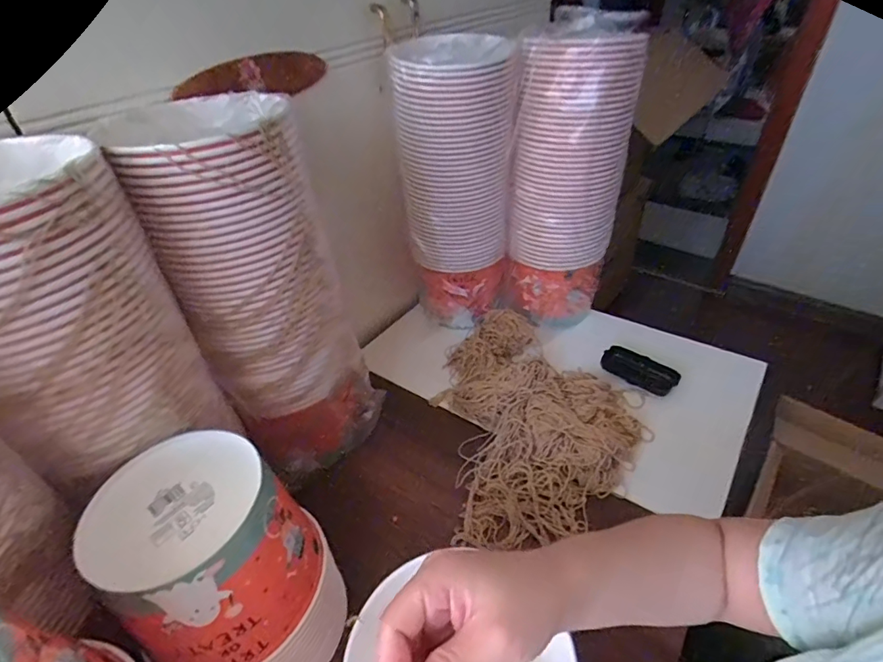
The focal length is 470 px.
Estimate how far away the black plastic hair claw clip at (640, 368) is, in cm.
70.9
